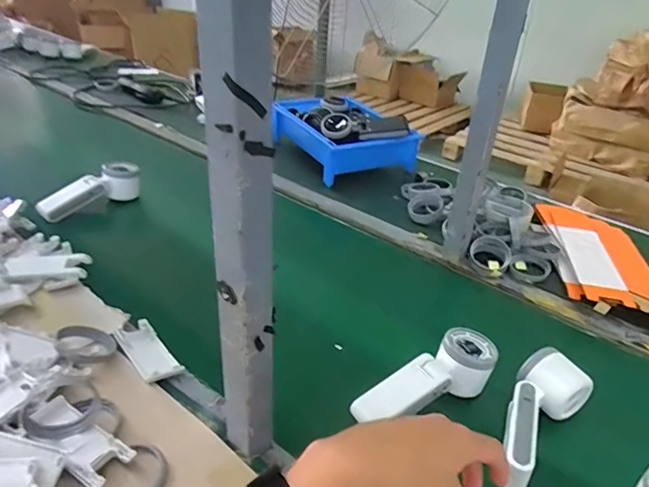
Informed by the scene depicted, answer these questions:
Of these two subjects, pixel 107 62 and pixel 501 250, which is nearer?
pixel 501 250

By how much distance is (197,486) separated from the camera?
40.8 cm

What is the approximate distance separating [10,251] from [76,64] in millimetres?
1311

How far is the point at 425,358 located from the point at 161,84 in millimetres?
1261

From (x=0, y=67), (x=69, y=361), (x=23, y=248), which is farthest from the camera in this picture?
(x=0, y=67)

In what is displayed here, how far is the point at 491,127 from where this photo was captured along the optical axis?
63.8cm

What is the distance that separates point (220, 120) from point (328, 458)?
20.9 centimetres

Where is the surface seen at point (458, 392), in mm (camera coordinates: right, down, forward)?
(141, 156, 512)

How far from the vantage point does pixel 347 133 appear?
931mm

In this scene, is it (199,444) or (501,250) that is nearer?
(199,444)

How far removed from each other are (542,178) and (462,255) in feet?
7.04

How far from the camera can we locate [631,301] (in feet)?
2.09

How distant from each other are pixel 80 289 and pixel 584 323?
66.0 cm

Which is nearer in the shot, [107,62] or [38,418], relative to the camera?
[38,418]

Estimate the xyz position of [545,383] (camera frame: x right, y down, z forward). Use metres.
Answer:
(0.229, 0.145, 0.502)

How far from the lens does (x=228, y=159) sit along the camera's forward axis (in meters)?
0.30

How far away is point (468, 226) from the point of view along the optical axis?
0.71 meters

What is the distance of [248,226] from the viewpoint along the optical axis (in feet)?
1.05

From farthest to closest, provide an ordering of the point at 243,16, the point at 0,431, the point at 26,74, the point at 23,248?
the point at 26,74, the point at 23,248, the point at 0,431, the point at 243,16

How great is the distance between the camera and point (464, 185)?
26.64 inches

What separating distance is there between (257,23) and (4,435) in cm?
39.4

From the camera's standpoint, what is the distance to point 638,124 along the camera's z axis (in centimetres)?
240.0

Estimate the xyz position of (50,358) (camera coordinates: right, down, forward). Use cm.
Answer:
(-27.5, 11.5, 49.9)
